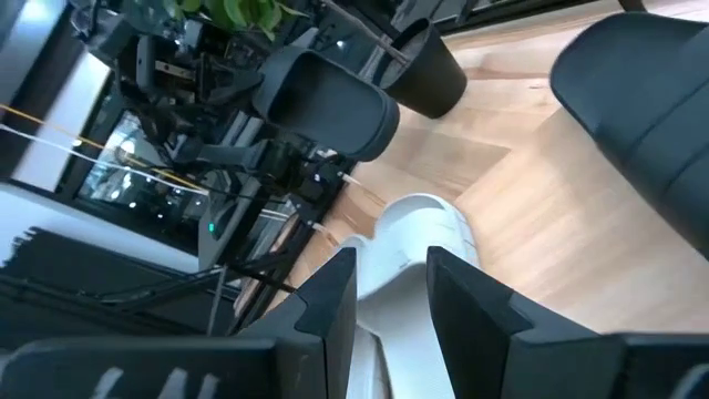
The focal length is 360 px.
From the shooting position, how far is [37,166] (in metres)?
2.98

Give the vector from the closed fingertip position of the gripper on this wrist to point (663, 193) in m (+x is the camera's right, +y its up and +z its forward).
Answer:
(0.128, 0.022, 0.054)

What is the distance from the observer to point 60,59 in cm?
283.0

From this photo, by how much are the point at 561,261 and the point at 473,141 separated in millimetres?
238

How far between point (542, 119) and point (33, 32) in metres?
3.72

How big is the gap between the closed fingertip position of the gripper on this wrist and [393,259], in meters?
0.17

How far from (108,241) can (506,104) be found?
369.8cm

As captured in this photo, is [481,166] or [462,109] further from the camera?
[462,109]

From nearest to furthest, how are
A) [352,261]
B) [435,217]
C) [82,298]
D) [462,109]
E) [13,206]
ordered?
[352,261]
[435,217]
[462,109]
[82,298]
[13,206]

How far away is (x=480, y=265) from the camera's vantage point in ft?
0.93

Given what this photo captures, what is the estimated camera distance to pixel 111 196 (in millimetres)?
3238

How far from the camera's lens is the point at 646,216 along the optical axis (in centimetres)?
20.6

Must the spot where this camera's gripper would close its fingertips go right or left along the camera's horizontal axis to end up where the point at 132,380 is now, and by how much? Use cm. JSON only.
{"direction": "left", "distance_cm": 3.4}

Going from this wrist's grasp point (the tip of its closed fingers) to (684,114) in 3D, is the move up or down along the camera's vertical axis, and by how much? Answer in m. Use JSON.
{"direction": "up", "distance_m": 0.056}

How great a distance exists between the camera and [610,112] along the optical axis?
0.603 feet

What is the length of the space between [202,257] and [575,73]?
3.752 ft

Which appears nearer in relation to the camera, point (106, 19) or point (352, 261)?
point (352, 261)

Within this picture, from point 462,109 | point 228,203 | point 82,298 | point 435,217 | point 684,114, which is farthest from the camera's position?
point 228,203

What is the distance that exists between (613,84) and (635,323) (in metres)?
0.14

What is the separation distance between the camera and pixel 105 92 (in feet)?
9.94

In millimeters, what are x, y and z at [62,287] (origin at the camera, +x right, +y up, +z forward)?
(-485, -142, 576)

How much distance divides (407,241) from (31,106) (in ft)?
12.44

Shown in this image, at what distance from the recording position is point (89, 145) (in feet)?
10.13

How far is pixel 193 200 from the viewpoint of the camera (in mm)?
3518

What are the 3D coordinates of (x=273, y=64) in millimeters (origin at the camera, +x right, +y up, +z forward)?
(-102, 157, 414)

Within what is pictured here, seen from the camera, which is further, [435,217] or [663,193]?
[435,217]

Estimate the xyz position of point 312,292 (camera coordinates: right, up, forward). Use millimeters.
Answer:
(-10, -19, 74)
